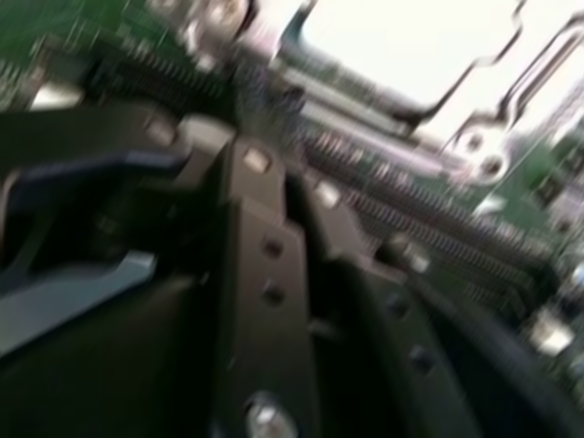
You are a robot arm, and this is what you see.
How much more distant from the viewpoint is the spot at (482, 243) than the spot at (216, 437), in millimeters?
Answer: From the viewpoint, the spot at (482, 243) is farther than the spot at (216, 437) by approximately 124mm.
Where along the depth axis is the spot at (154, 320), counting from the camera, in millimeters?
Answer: The scene depth at the spot at (154, 320) is 80mm.
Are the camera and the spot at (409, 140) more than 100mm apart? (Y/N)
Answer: Y.
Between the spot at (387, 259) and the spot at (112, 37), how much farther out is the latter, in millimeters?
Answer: The camera's distance to the spot at (112, 37) is greater than its distance to the spot at (387, 259) by 22mm.
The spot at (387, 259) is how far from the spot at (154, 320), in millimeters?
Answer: From the spot at (154, 320) to the spot at (387, 259) it is 53mm.
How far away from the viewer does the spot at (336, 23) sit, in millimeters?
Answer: The picture puts the spot at (336, 23) at a depth of 139mm.
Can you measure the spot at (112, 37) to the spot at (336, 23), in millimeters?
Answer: Measured in 3D, the distance from the spot at (112, 37) to the spot at (336, 23) is 51mm.
